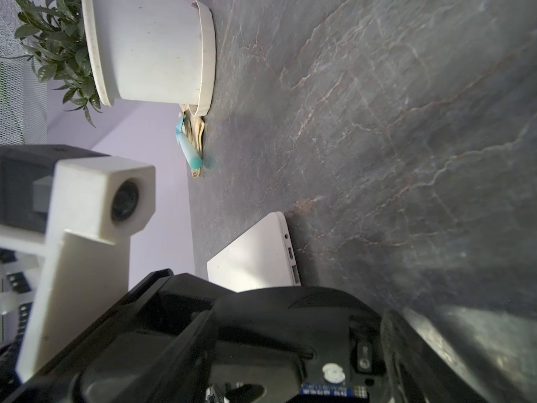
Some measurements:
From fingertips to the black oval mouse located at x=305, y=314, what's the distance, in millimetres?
About 5 mm.
